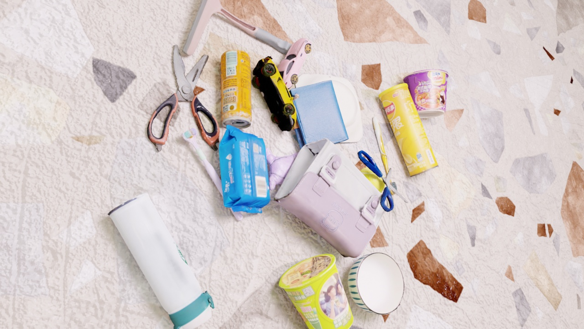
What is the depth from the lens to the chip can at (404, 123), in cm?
98.9
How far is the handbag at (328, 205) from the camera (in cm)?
79.7
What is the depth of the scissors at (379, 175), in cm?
84.9
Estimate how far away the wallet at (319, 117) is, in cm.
86.5
